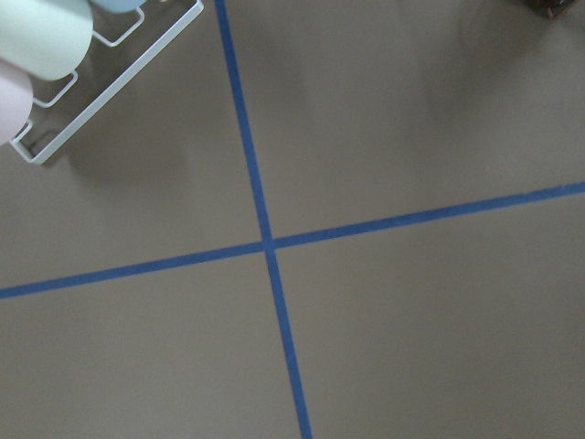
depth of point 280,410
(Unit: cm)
38.7 cm

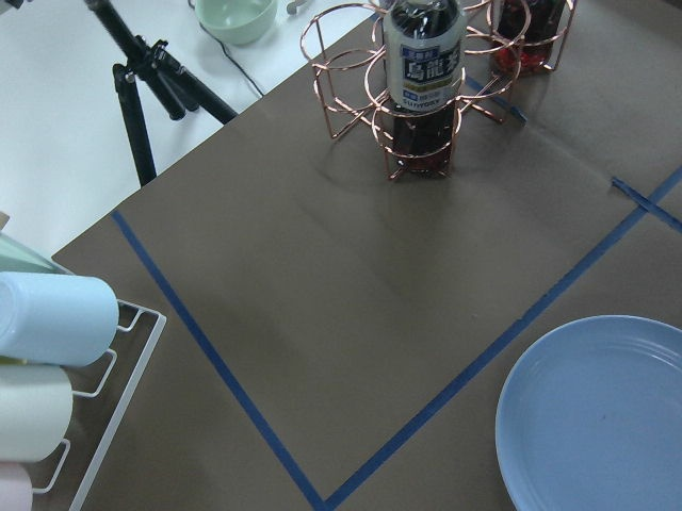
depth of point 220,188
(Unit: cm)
55.3 cm

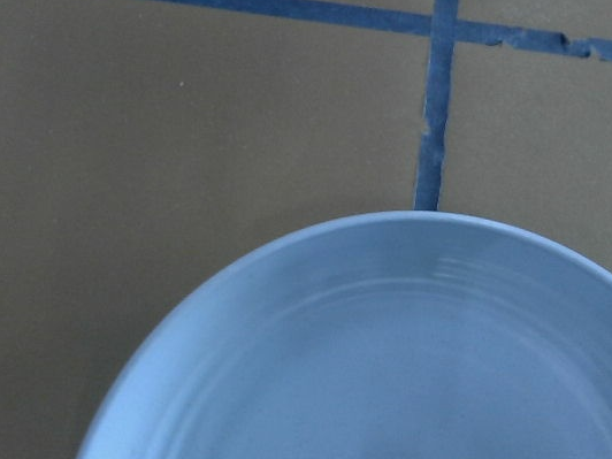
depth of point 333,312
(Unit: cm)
18.0 cm

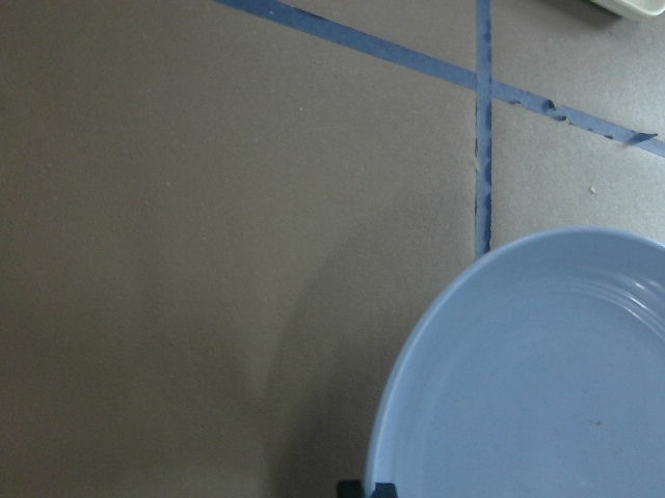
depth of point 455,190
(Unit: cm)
23.3 cm

